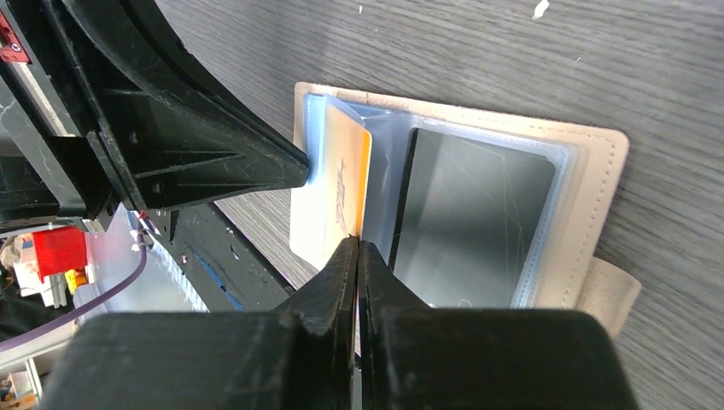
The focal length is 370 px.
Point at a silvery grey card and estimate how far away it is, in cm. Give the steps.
Location: (474, 218)
Edges: (399, 211), (532, 240)
Size in pixels = √((532 - 399)² + (240 - 211)²) = 136 px
True size ≈ 5.6 cm
Depth = focal length × true size / size in pixels = 370 × 5.6 / 136 = 15.2 cm
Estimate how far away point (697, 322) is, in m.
0.11
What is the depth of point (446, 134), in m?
0.14
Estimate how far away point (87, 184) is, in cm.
15.3
